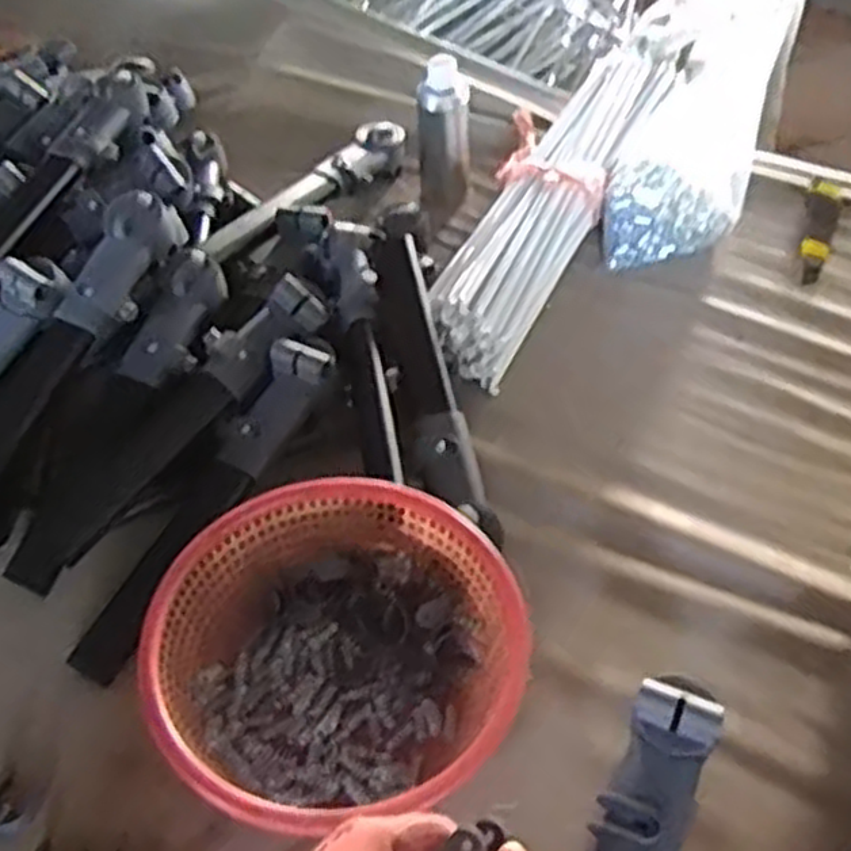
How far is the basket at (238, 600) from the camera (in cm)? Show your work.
Edges: (136, 656), (531, 656)
True size ≈ 33.1 cm
Apparent size = 531 - 136 = 395 px
Focal length ≈ 930 px
Depth = focal length · true size / apparent size = 930 · 33.1 / 395 = 77.9 cm
